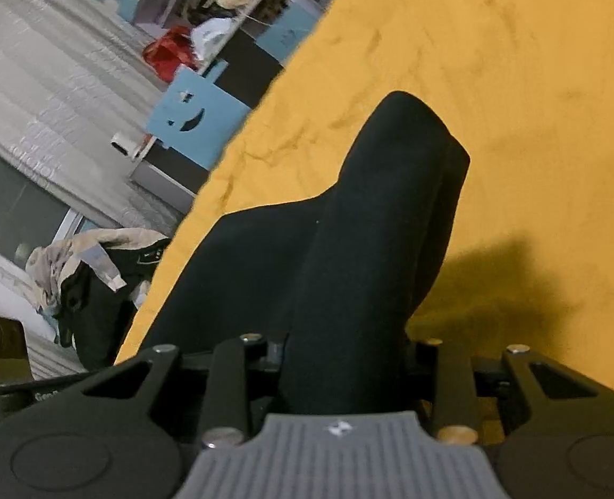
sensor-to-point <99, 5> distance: 2.03 m
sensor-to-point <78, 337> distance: 1.92 m
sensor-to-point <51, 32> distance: 1.90 m
